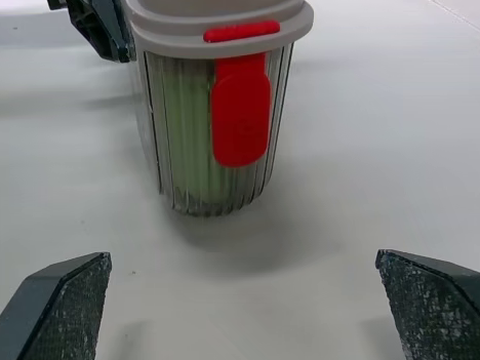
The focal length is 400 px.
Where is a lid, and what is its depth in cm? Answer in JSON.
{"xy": [170, 21], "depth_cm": 12.5}
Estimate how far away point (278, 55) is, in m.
0.141
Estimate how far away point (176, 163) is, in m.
0.163
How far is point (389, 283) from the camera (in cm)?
10.1
